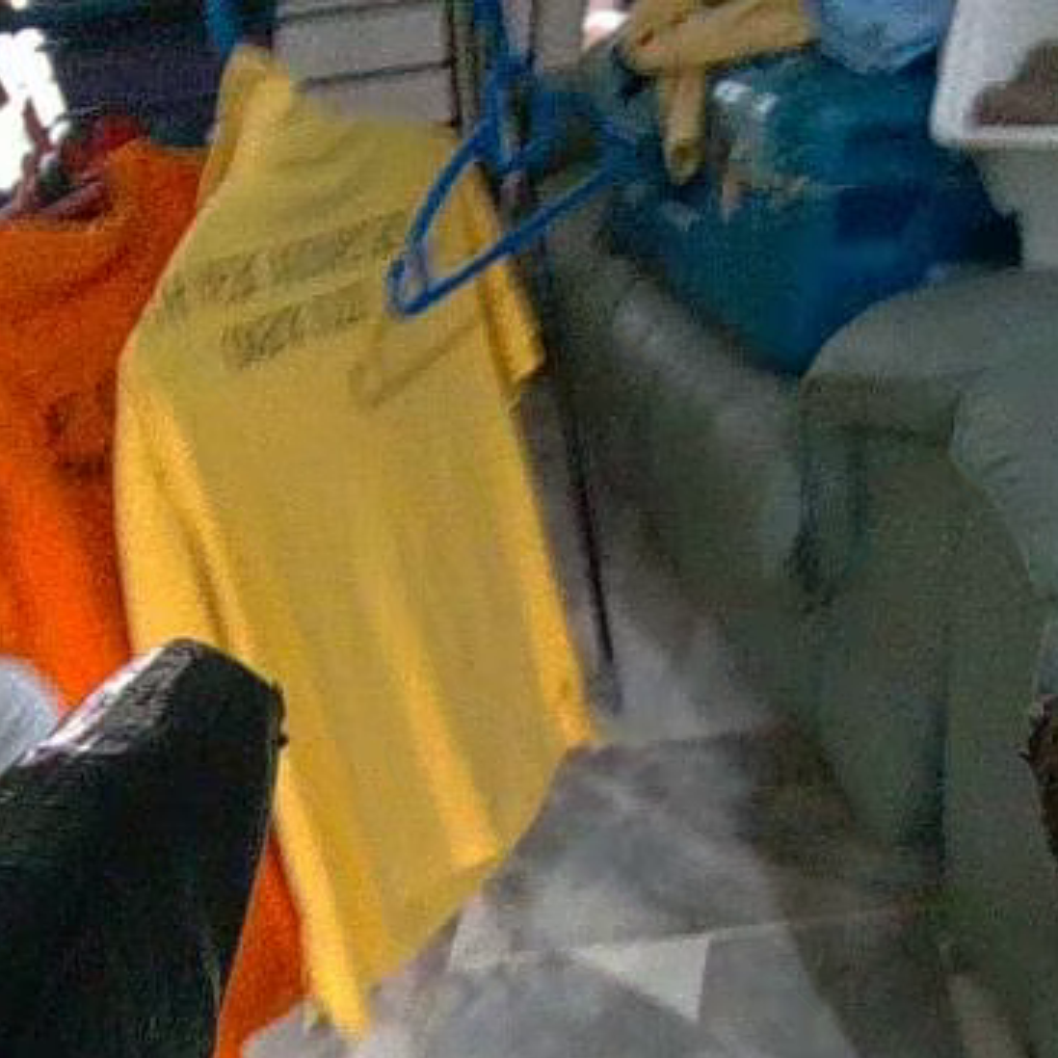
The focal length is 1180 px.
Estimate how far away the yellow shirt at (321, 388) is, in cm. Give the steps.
Physical size ≈ 61.6 cm
Opposite edges: (277, 63), (400, 965)
Size in the image = √((400 - 277)² + (965 - 63)²) = 910 px
Depth = focal length · physical size / size in the image = 1180 · 61.6 / 910 = 79.9 cm
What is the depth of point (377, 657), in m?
0.818
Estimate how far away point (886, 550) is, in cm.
92.9
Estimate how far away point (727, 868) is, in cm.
114.6
